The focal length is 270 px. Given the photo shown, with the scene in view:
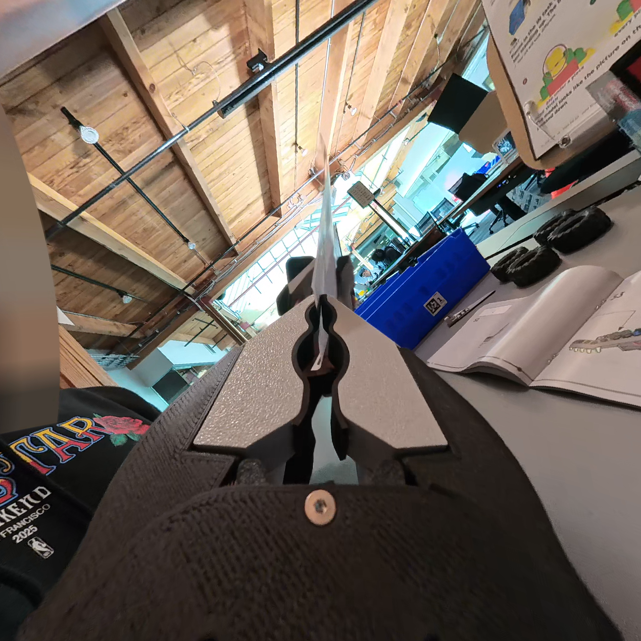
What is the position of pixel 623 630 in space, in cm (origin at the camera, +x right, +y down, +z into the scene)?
(10.7, 10.9, 9.5)

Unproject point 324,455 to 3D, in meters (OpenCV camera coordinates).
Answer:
(0.007, 0.218, 0.433)

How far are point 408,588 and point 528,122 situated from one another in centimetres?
53.9

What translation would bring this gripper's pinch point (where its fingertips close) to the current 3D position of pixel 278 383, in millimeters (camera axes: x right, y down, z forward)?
(-12, 33, -73)

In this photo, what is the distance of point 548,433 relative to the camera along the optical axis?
0.17 meters

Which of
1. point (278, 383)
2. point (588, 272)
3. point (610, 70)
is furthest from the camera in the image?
point (588, 272)

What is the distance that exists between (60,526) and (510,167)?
7.070 feet

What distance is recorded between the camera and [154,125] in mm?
2670

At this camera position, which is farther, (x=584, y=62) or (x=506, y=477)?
(x=584, y=62)

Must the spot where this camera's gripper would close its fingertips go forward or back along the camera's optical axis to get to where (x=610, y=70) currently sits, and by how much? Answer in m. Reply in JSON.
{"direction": "forward", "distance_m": 0.035}

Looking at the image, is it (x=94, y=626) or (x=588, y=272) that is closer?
(x=94, y=626)

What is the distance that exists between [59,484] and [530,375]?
388mm

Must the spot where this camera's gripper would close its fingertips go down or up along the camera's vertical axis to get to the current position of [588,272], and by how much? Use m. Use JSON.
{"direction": "up", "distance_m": 0.027}

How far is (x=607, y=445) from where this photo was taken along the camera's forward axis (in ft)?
0.47

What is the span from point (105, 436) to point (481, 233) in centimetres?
578.1

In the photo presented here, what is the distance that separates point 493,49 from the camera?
394 mm

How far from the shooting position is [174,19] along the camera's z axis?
2.16 metres

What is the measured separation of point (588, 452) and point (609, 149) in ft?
7.71

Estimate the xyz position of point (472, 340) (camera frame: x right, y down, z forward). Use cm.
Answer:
(19.8, 2.6, 35.0)

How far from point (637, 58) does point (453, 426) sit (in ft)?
0.94

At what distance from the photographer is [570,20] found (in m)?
0.30

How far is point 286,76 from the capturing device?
11.105 ft

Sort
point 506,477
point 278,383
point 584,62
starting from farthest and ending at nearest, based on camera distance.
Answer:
point 584,62 → point 278,383 → point 506,477

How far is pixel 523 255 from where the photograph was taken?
14.77 inches

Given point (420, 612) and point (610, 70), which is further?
point (610, 70)

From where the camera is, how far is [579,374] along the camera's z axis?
18.4 centimetres

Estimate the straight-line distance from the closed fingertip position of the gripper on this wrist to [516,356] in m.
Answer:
0.18
